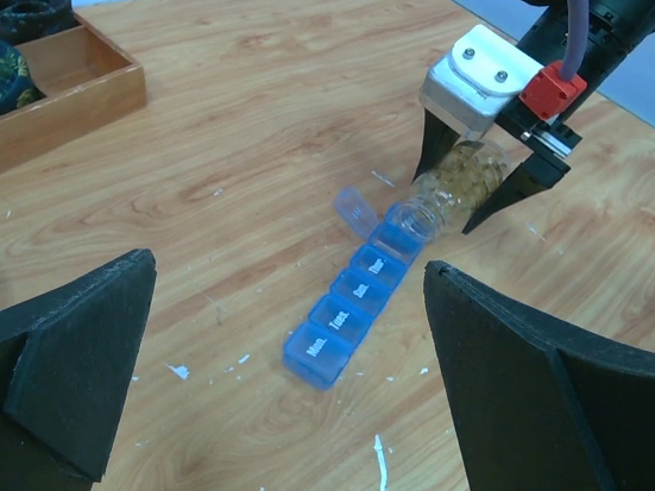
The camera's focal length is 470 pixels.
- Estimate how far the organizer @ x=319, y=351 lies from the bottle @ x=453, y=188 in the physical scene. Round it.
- ~0.15 m
